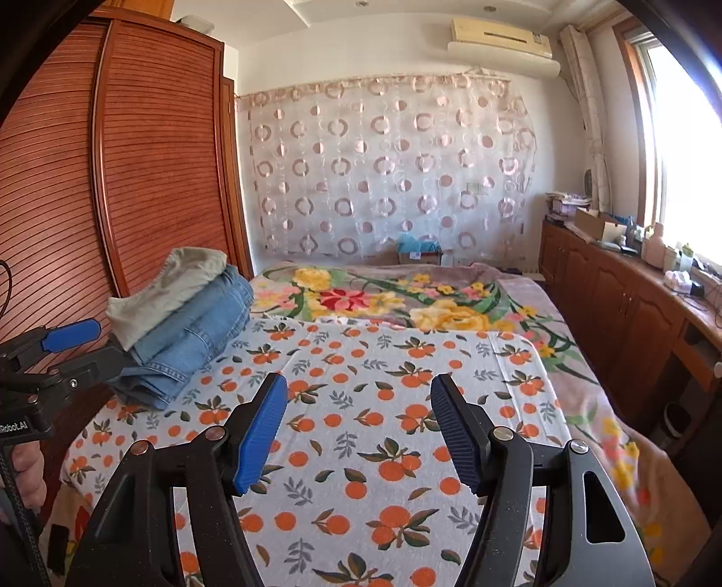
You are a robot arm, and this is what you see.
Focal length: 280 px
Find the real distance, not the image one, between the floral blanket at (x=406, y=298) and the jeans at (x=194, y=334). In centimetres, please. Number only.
95.5

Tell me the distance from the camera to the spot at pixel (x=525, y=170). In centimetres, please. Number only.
163.9

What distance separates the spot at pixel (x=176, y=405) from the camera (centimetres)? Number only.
35.2

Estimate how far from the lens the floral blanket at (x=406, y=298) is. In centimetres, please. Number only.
119.0

